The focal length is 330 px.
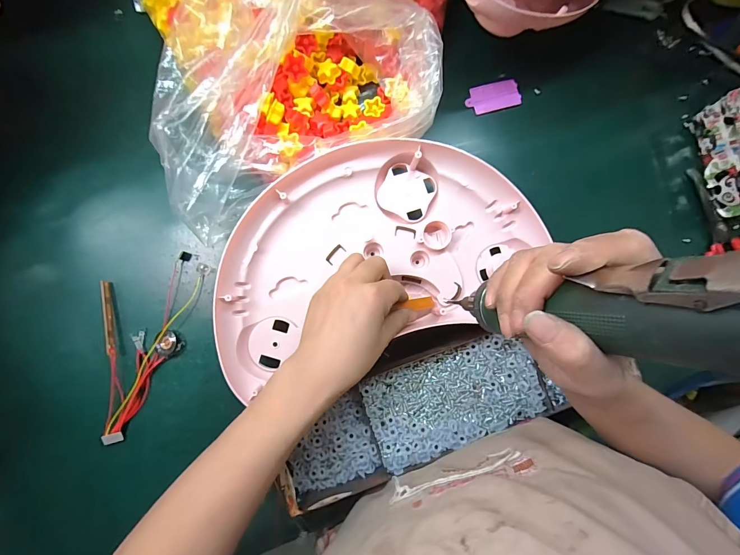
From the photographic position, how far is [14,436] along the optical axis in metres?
0.373

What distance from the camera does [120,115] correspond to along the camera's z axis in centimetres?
39.2

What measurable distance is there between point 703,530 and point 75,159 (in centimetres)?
61.8

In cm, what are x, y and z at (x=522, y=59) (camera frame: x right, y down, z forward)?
(24.0, -34.4, 52.2)

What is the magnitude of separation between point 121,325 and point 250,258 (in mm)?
175

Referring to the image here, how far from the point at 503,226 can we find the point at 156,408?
0.425 metres

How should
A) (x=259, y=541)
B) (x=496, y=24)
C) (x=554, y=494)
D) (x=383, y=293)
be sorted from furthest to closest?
(x=496, y=24), (x=259, y=541), (x=383, y=293), (x=554, y=494)

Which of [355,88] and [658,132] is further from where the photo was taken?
[658,132]

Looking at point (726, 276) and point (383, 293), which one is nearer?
point (726, 276)

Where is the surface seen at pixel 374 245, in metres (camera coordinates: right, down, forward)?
(0.005, -0.035, 0.360)

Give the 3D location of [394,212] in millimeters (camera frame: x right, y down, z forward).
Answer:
(26, -70, 359)

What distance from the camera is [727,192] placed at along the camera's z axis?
40.5 centimetres

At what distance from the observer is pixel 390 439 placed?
13.11 inches

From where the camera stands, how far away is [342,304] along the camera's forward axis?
0.269 m

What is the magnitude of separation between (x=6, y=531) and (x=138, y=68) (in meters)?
0.540

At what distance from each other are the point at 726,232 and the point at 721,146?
0.104m

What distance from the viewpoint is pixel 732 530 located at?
7.11 inches

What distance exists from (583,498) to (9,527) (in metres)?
0.554

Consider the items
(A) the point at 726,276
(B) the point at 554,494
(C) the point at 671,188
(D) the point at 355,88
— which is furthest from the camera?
(C) the point at 671,188

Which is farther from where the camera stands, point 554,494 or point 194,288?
point 194,288

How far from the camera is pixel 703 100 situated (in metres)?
0.448

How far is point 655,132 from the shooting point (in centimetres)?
46.3

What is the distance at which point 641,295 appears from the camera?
136 millimetres
